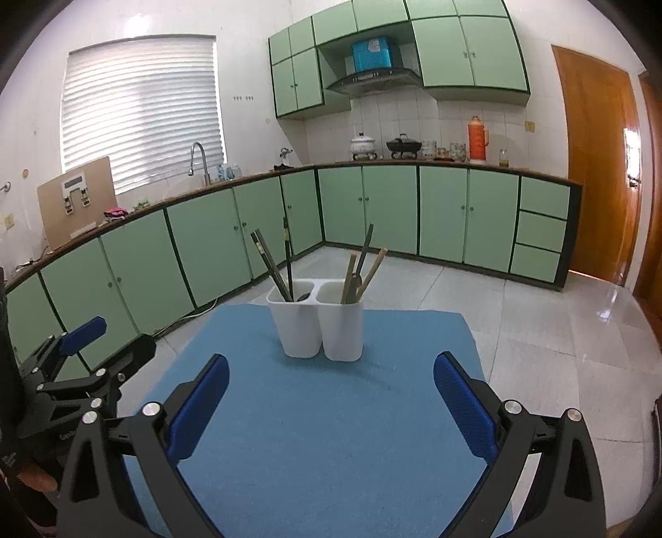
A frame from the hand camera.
| the spot at (287, 102) camera depth | 6.8 ft. |
| the spot at (322, 190) camera depth | 7.2 ft. |
| the spot at (480, 258) camera depth | 5.3 ft. |
| the spot at (466, 294) camera depth | 4.8 ft. |
| the spot at (466, 278) camera depth | 5.3 ft. |
| the spot at (445, 137) camera depth | 5.9 ft. |
| the spot at (287, 102) to the spot at (466, 278) straight line | 7.6 ft. |
| Distance (the spot at (466, 294), the spot at (279, 197)) | 5.0 ft. |
